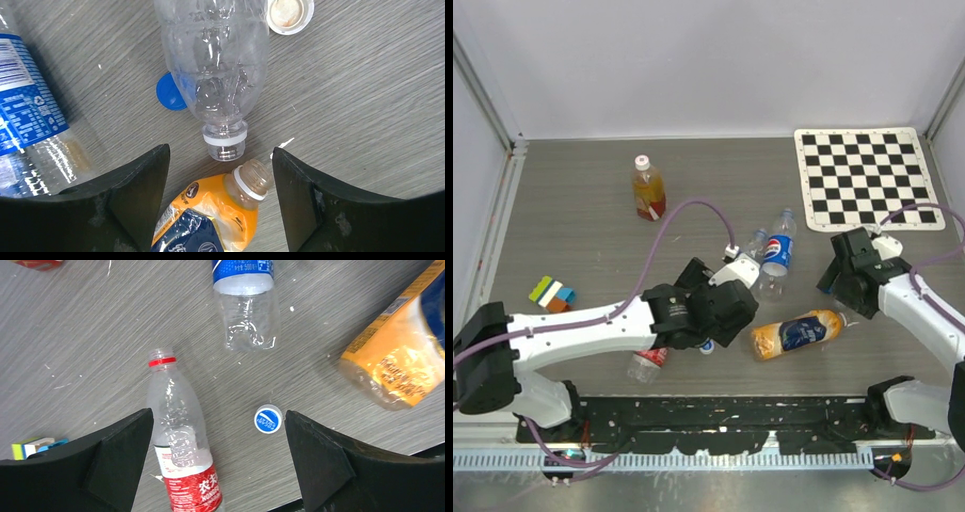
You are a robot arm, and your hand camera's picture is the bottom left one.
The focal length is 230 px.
[request] Find: distance between gripper tips and the blue bottle cap at 268,419. I need it in millimetres. Tell me briefly.
[reply] About 113 mm straight-line.
